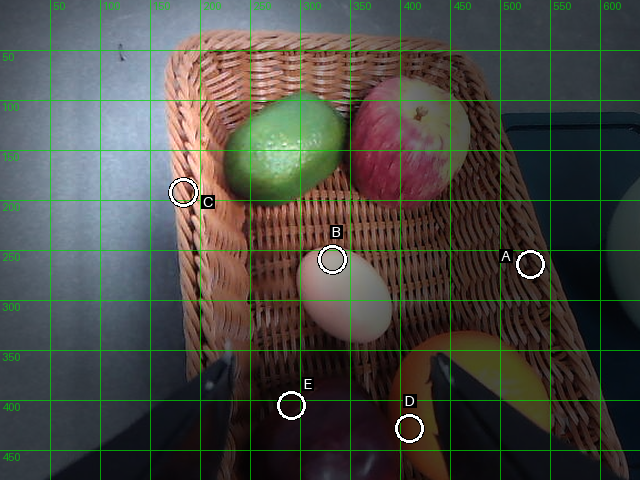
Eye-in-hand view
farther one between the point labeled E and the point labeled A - The point labeled A
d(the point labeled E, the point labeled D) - 2.3 inches
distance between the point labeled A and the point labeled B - 4.4 inches
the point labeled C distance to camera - 10.0 inches
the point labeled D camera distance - 9.4 inches
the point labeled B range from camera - 10.8 inches
